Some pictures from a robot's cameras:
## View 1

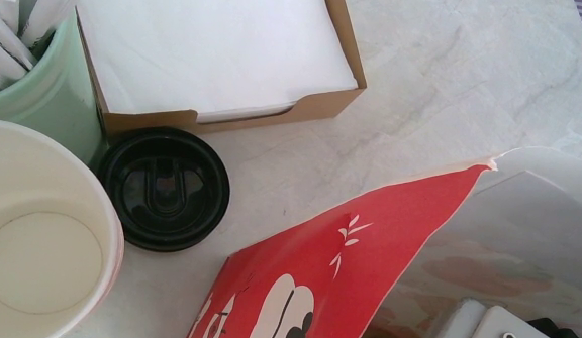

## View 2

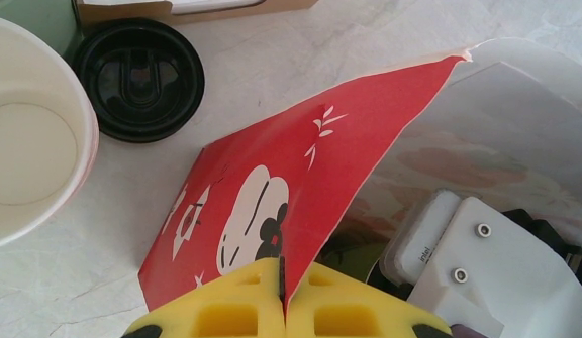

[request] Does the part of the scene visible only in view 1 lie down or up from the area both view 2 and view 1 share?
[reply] Up
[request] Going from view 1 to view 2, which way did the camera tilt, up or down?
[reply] Down
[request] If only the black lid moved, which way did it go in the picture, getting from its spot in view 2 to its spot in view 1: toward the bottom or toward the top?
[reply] Toward the bottom
